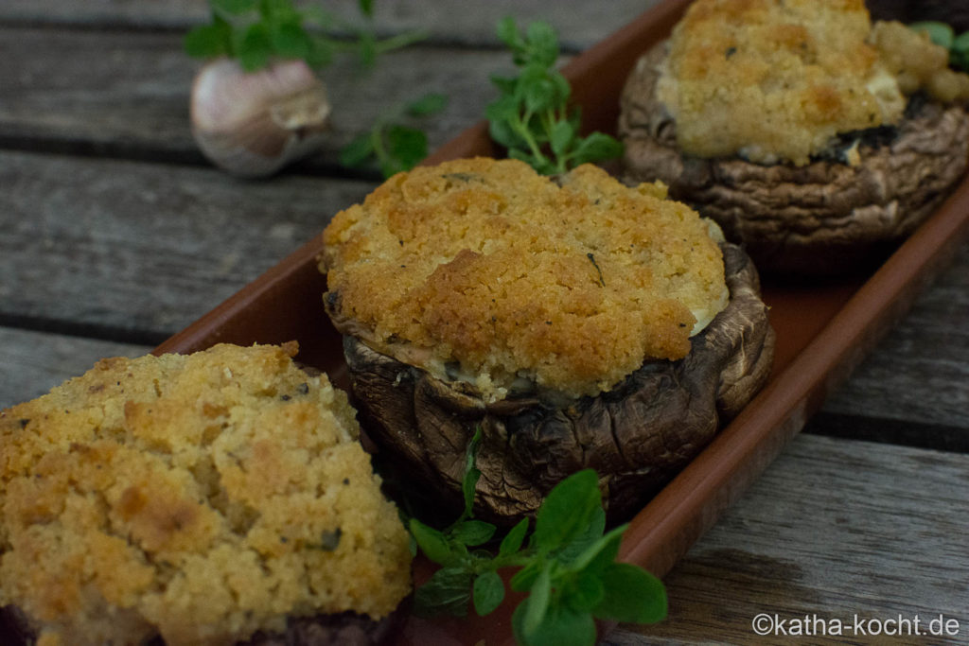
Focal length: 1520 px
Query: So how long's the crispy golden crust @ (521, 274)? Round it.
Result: 8 cm.
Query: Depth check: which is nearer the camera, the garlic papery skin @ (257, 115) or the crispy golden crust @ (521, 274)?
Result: The crispy golden crust.
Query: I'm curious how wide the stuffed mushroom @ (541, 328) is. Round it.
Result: 9 cm.
